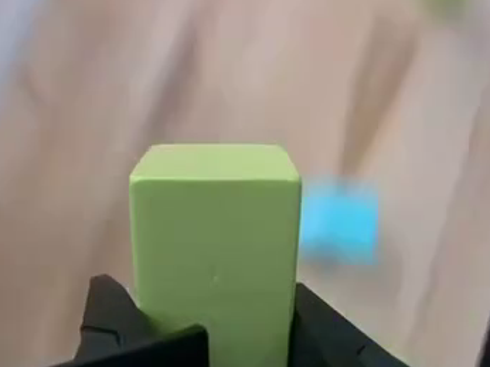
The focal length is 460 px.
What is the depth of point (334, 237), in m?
0.210
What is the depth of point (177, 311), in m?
0.084
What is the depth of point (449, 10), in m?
0.257
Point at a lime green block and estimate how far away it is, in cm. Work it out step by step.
Position in the image: (214, 192)
Edges: (138, 296), (292, 296)
Apparent span = 292 − 138 = 154 px
Actual span ≈ 2.8 cm
Depth = focal length × actual span / apparent span = 460 × 2.8 / 154 = 8.4 cm
